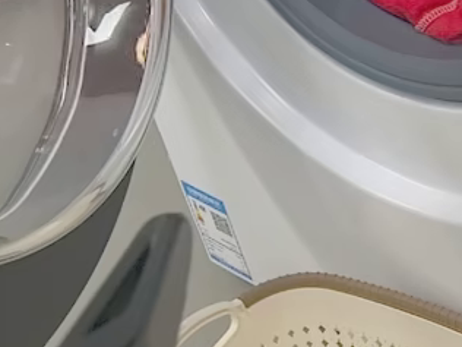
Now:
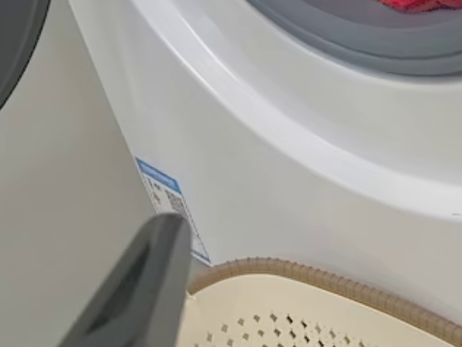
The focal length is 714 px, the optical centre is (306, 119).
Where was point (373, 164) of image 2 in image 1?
[420, 183]
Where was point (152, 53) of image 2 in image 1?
[206, 82]
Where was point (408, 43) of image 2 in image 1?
[457, 72]
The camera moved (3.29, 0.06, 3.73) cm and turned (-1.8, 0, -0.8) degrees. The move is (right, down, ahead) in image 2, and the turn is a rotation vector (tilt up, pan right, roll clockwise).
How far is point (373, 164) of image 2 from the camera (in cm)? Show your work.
In image 1: (420, 183)
Lens distortion: small
With the camera's turn undone = (420, 183) rotated by (1.8, 0, 0.8) degrees = (419, 162)
Shift in x = 419 − 373 = 46 px
Pixels from centre = 419 − 306 = 113 px
Depth = (focal length × move right − pixels from centre × move ahead) / shift = (714 × 3.29 − 113 × 3.73) / 46 = (2349.06 − 421.49) / 46 = 1927.57 / 46 = 41.9 cm
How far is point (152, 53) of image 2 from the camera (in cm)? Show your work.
In image 1: (206, 82)
Lens distortion: small
With the camera's turn undone = (206, 82) rotated by (1.8, 0, 0.8) degrees = (206, 58)
Shift in x = 206 − 152 = 54 px
Pixels from centre = 206 − 306 = -100 px
Depth = (focal length × move right − pixels from centre × move ahead) / shift = (714 × 3.29 − (-100) × 3.73) / 54 = (2349.06 − (-373)) / 54 = 2722.06 / 54 = 50.4 cm
